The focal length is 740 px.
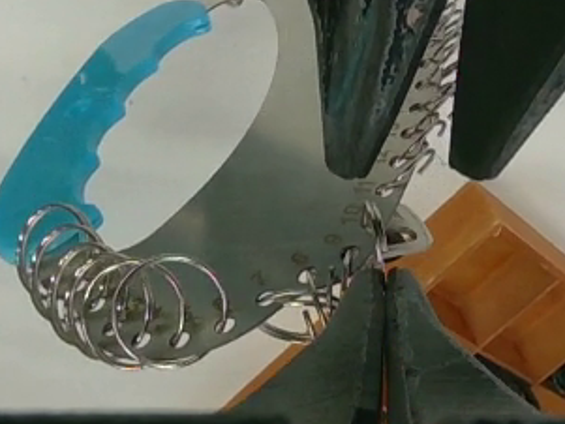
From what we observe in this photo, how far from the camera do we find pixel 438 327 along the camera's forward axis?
108 mm

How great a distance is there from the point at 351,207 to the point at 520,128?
43 mm

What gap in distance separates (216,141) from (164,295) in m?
0.30

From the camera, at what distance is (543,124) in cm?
48.1

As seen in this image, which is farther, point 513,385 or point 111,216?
point 513,385

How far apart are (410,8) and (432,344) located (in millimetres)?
48

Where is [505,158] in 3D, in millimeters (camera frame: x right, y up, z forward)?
(43, 10, 135)

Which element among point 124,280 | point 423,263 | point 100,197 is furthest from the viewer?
point 423,263

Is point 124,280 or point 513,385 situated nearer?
point 124,280

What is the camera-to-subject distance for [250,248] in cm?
15.6

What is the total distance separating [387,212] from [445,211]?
35.9 centimetres

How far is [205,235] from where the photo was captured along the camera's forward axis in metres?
0.16

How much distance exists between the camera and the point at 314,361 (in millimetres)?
96

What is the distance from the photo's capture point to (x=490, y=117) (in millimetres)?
130

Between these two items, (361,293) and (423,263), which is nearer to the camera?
(361,293)

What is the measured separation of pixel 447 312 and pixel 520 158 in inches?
5.15

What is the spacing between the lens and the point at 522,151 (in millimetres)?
492

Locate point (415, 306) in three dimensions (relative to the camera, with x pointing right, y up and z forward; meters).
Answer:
(0.022, -0.015, 0.116)

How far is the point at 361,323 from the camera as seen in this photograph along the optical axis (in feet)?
0.36

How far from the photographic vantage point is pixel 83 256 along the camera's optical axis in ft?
0.54

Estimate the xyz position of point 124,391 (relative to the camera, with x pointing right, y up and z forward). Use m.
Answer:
(-0.114, -0.133, 0.568)

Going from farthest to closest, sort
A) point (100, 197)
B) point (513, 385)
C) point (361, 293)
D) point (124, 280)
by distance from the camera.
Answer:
point (513, 385) → point (100, 197) → point (124, 280) → point (361, 293)

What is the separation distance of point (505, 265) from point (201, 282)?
1.419ft
